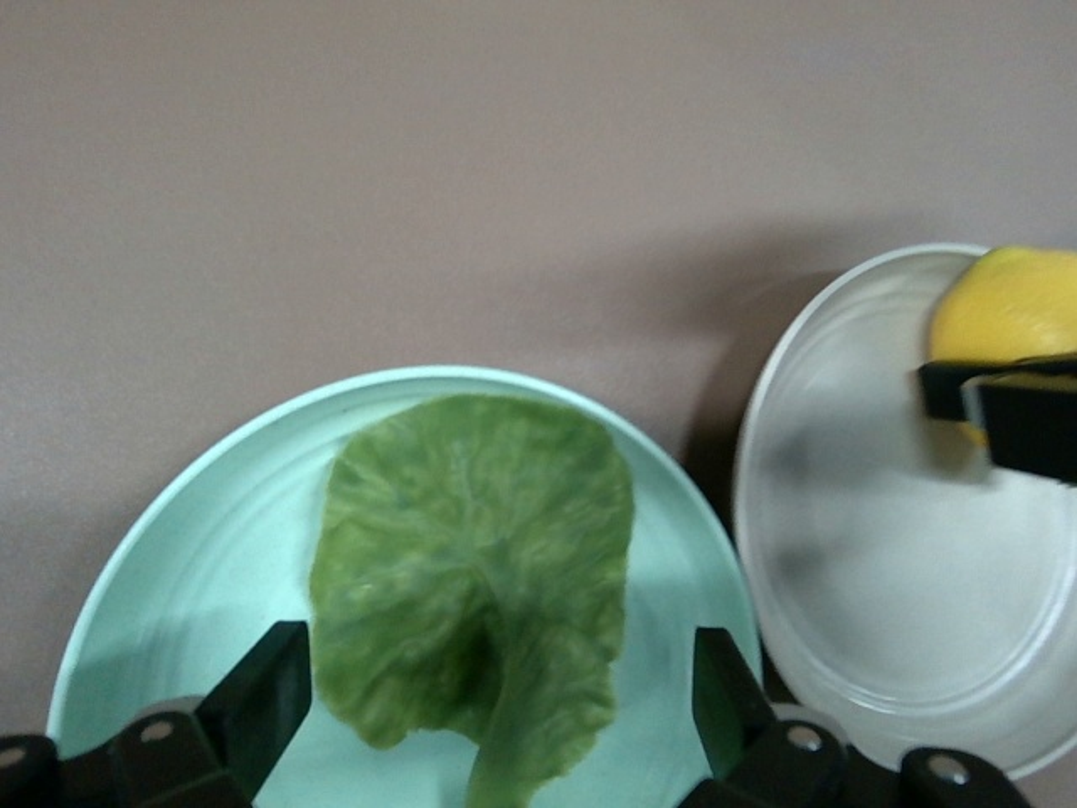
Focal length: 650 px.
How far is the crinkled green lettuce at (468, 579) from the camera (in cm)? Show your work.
True size: about 10.6 cm
Edges: (456, 733), (484, 394)
Size in pixels = sqrt((484 - 456)^2 + (733 - 394)^2) = 340 px
Depth = focal length * true size / size in pixels = 650 * 10.6 / 340 = 20.3 cm
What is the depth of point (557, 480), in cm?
21.5
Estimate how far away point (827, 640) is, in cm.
25.2
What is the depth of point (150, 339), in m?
0.196
